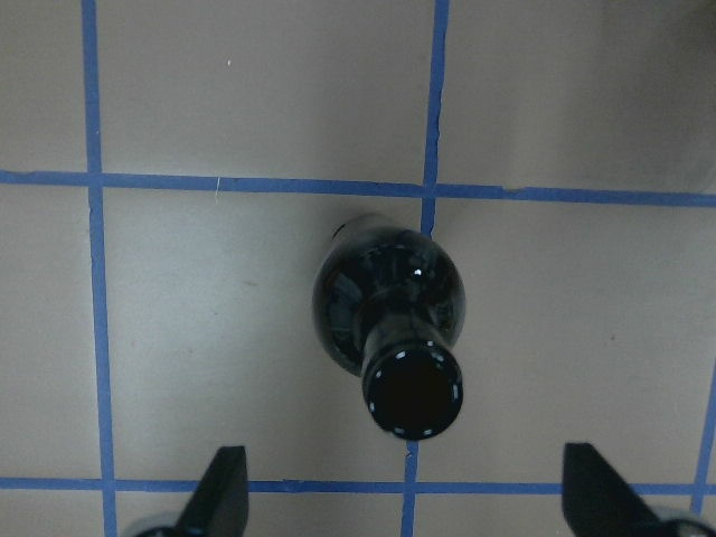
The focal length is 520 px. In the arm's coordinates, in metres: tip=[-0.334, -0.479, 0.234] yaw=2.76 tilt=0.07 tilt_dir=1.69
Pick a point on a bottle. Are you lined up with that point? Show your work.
Bottle: at (388, 293)
Going straight down, the gripper lands at: (367, 296)
Offset right in the picture ≈ 0.001 m
Offset up in the picture ≈ 0.039 m
Picture right, in the arm's axes = (cos(yaw), sin(yaw)) = (cos(2.76), sin(2.76)) = (-0.928, 0.372)
Picture up, in the arm's axes = (-sin(yaw), cos(yaw)) = (-0.372, -0.928)
Move = offset right · picture right + offset up · picture up = 0.001 · (-0.928, 0.372) + 0.039 · (-0.372, -0.928) = (-0.015, -0.036) m
Target = tip + move = (-0.334, -0.479) + (-0.015, -0.036) = (-0.349, -0.515) m
Distance to move = √((-0.015)² + (-0.036)²) = 0.039 m
Lined up (within 0.02 m)? 0.039 ≥ 0.02, so no
